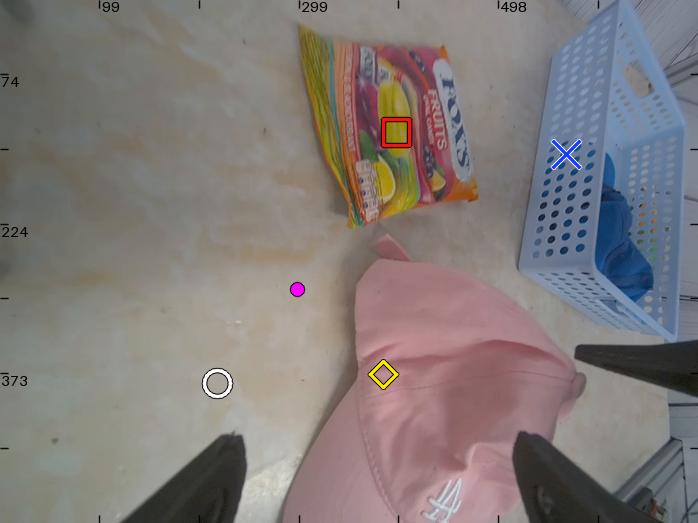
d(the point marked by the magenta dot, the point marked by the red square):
13.2 cm.
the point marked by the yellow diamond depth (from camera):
19.5 cm.
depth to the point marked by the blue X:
32.7 cm.
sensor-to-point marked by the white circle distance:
18.0 cm.
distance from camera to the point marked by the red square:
22.4 cm.
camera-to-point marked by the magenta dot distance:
20.7 cm.
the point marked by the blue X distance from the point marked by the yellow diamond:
32.5 cm.
